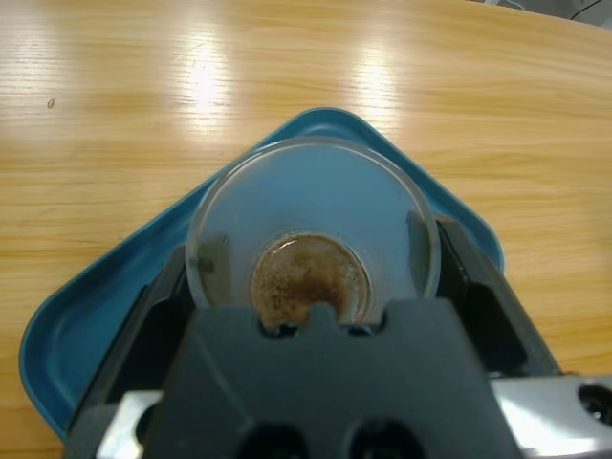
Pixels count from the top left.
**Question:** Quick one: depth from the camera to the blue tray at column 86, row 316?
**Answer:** About 14.6 cm from the camera.

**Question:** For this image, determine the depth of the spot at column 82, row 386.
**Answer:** Somewhere near 13.5 cm.

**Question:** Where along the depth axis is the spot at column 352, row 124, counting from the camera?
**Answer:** About 20.2 cm.

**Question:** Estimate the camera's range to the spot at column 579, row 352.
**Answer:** Approximately 17.7 cm.

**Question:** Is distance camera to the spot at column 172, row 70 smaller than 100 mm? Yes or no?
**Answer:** No.

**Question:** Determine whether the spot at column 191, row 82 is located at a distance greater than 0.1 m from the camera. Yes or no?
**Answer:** Yes.

